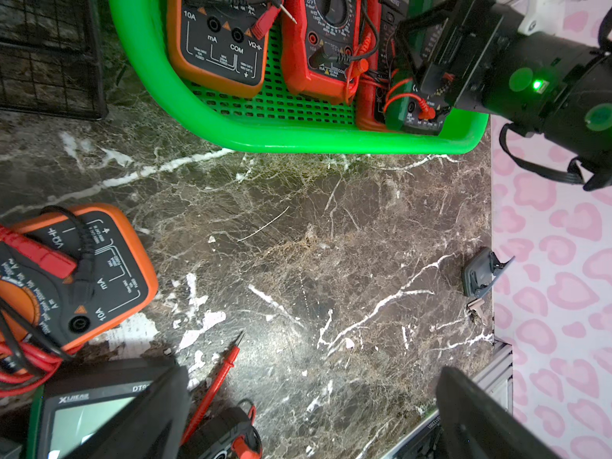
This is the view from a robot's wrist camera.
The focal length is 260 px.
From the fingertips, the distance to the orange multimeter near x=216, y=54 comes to 22.4 centimeters.
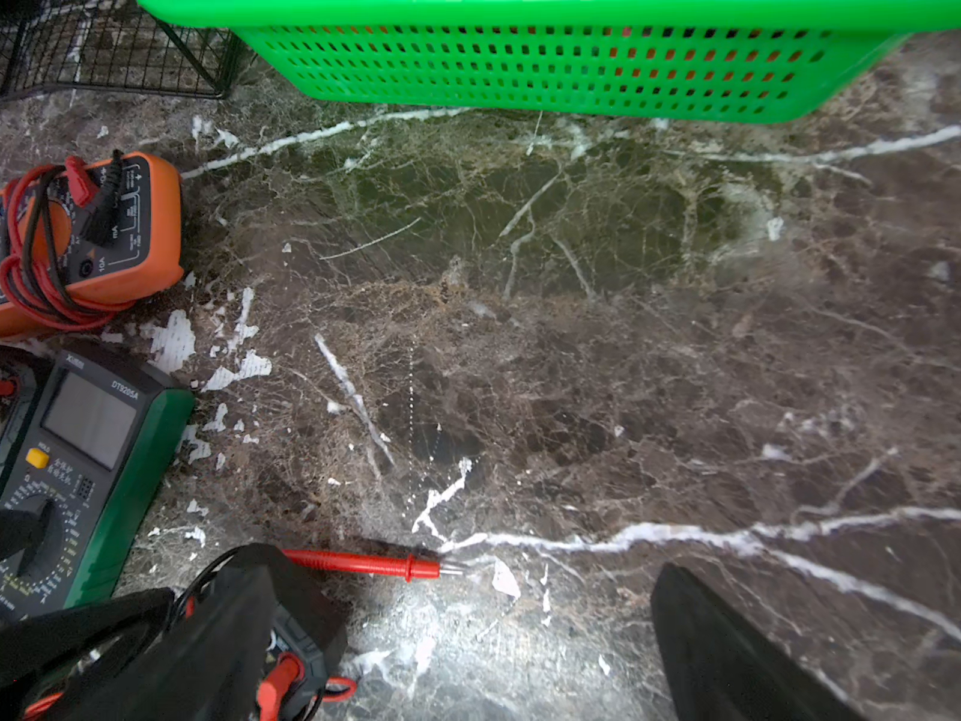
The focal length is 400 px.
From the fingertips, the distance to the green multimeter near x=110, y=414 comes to 24.7 centimeters.
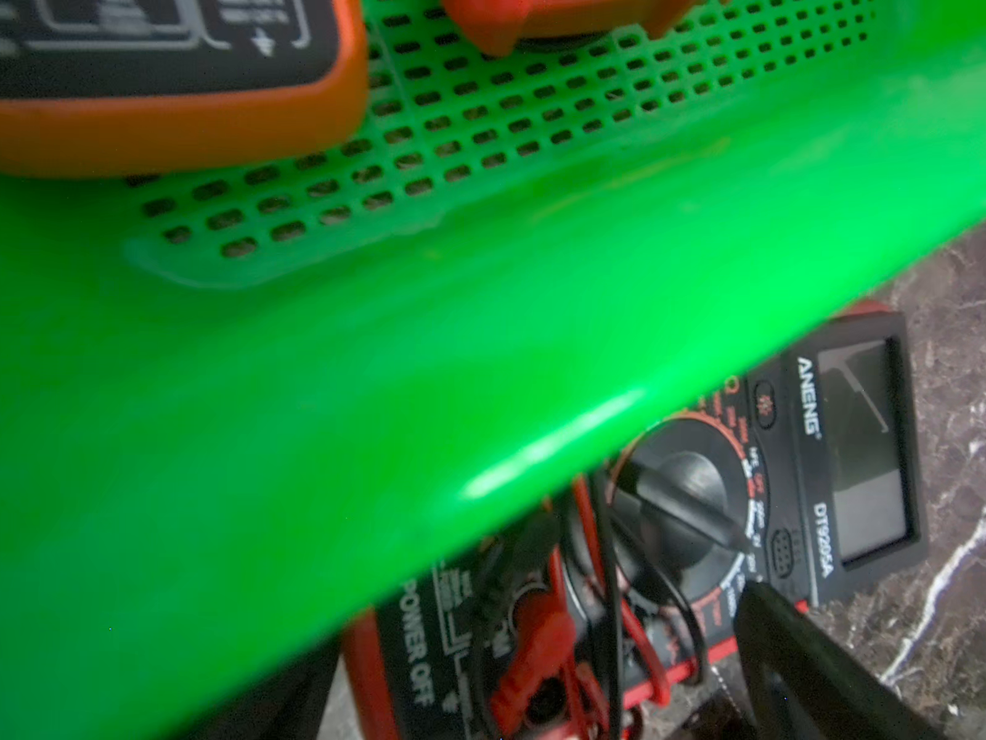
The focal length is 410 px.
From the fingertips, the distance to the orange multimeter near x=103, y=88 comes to 11.9 centimeters.
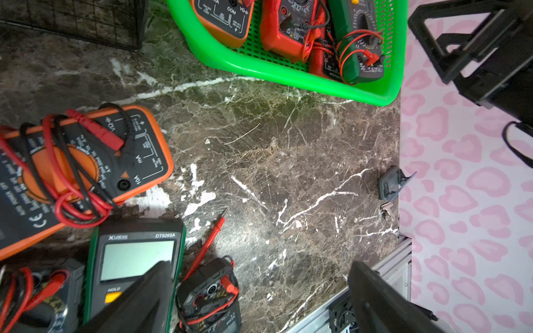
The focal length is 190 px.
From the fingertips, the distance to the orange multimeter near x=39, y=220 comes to 17.7 centimeters.
